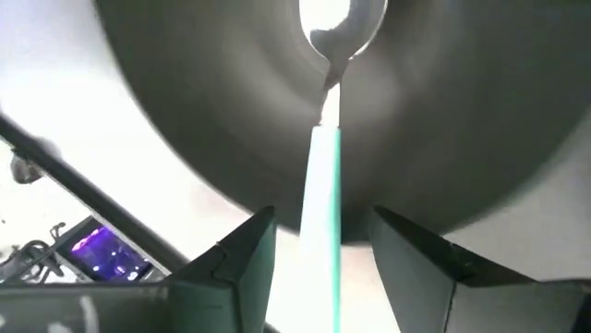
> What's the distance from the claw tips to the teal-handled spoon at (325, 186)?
1.3 centimetres
